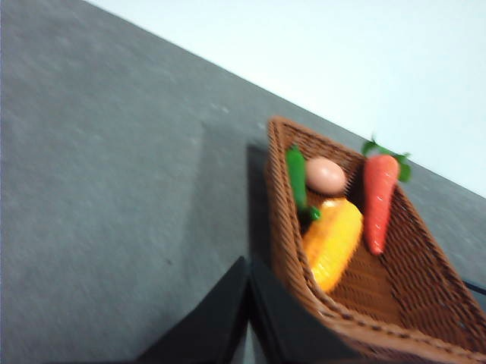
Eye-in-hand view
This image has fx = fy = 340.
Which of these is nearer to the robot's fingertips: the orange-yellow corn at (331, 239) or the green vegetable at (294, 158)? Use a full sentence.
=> Weighing the orange-yellow corn at (331, 239) against the green vegetable at (294, 158), the one closer to the hand is the orange-yellow corn.
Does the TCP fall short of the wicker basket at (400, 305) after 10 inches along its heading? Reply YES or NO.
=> NO.
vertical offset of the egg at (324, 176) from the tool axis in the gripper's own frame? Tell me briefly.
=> Move the gripper 3.0 inches down.
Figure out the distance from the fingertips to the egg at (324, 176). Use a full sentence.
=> The straight-line distance between the gripper tips and the egg at (324, 176) is 13.0 inches.
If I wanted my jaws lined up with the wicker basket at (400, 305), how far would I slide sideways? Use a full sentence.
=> Taken left-right from the claw, the wicker basket at (400, 305) is located 5.9 inches right.
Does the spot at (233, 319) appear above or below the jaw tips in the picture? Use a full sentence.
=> In the picture, the spot at (233, 319) is below the jaw tips.
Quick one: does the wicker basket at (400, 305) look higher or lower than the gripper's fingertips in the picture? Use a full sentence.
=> The wicker basket at (400, 305) is lower in the picture.
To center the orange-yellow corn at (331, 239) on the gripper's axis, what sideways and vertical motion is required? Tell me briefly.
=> Shift 2.7 inches right and 3.0 inches down.
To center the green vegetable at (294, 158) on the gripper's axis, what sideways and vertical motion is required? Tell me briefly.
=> Move 2.1 inches right and 1.8 inches down.
